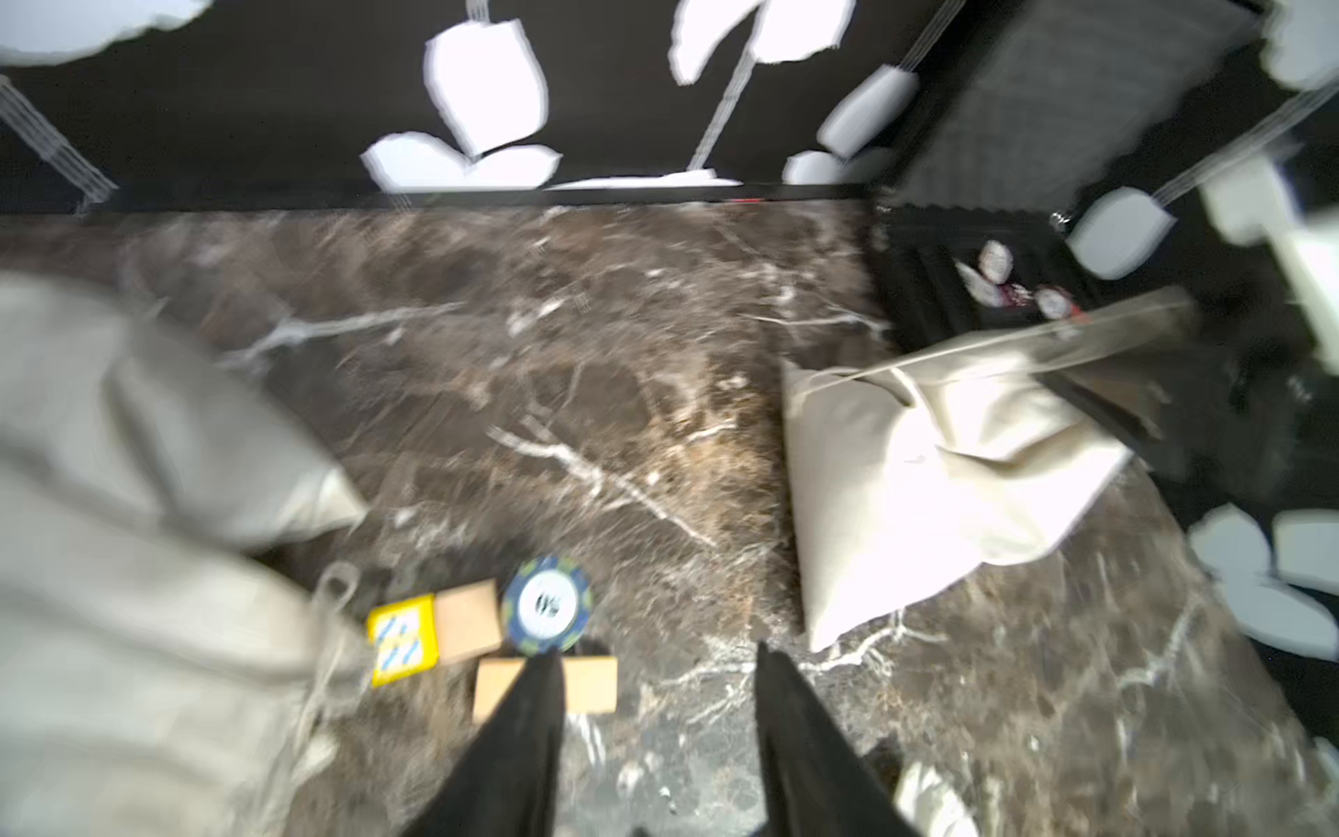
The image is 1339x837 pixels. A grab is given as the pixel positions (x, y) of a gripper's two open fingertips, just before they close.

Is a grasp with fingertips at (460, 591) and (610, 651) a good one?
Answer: Yes

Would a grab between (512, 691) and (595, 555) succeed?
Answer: Yes

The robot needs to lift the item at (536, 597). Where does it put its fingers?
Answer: [[527, 545], [557, 669]]

